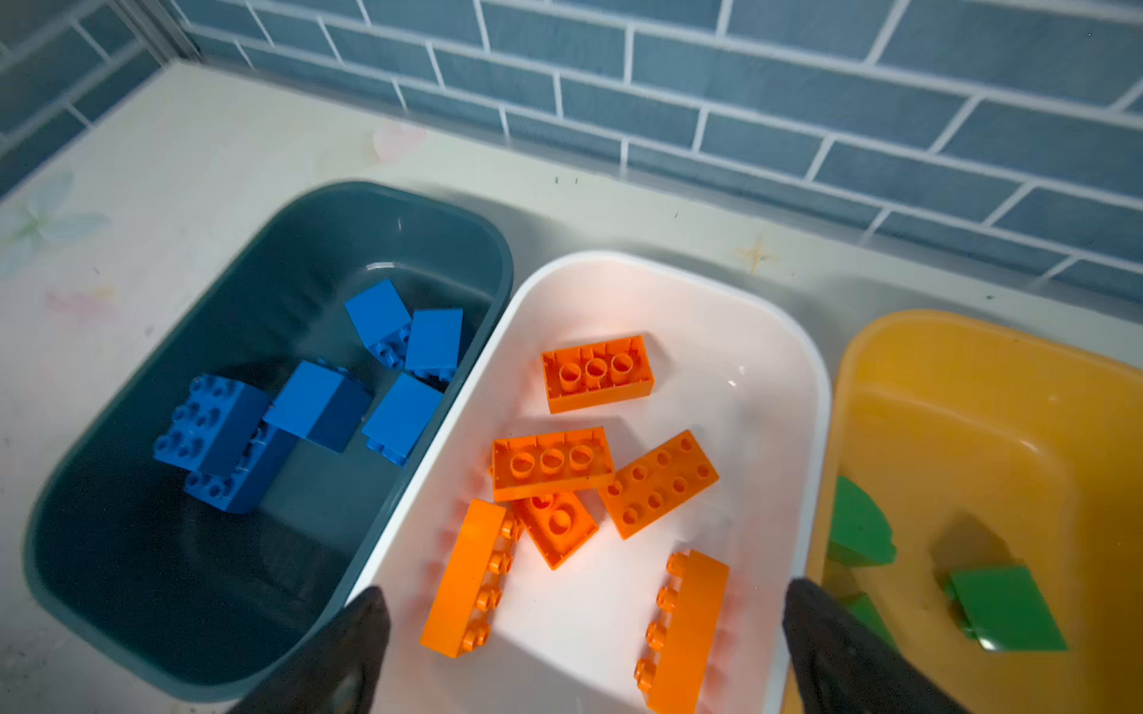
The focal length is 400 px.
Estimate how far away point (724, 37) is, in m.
0.263
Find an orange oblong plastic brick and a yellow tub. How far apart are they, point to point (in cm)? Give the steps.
Orange oblong plastic brick: at (600, 373), depth: about 24.9 cm
Yellow tub: at (986, 435), depth: about 23.5 cm
Difference in the image plane: about 22.7 cm
Depth difference = 24.9 - 23.5 = 1.4 cm
Total distance = sqrt(difference in the image plane^2 + depth difference^2) = sqrt(22.7^2 + 1.4^2) = 22.7 cm
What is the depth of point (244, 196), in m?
0.356
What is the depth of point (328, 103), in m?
0.402
